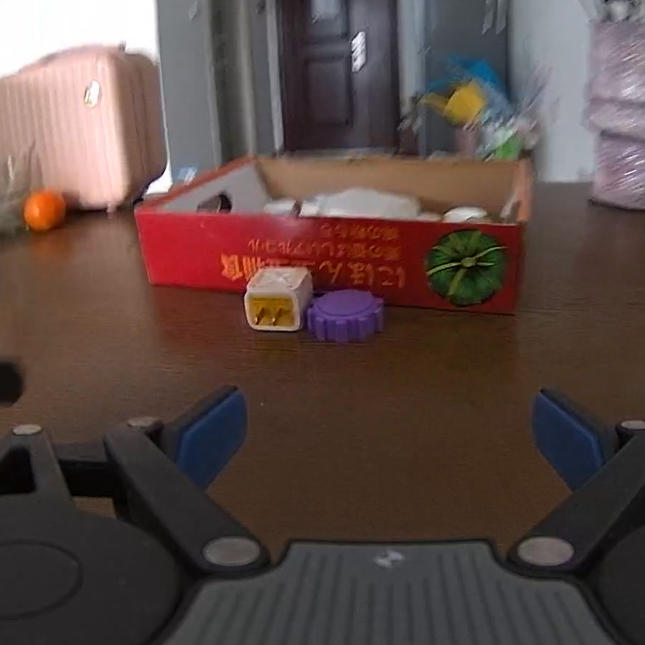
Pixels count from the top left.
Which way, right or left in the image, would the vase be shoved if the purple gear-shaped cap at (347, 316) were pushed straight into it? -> right
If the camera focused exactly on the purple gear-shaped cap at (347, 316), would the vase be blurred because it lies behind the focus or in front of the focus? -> behind the focus
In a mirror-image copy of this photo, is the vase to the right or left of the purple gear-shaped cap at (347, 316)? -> left
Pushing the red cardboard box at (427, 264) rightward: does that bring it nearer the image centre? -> no
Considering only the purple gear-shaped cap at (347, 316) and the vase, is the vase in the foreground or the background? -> the background
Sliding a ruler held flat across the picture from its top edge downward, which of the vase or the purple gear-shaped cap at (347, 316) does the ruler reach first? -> the vase
